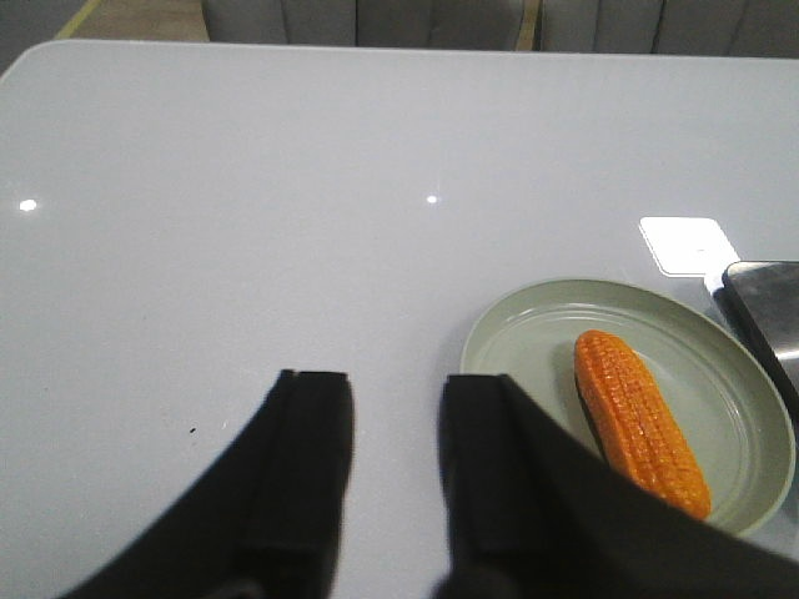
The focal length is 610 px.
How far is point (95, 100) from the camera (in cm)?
66.0
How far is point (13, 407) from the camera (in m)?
0.381
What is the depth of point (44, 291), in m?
0.454
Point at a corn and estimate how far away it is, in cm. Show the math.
Position in the image: (644, 446)
Edges: (602, 447), (669, 412)
Span in the image = sqrt((669 - 602)**2 + (447 - 412)**2) = 76 px
Actual span ~ 4.2 cm
Distance = focal length * actual span / span in the image = 610 * 4.2 / 76 = 33.7 cm
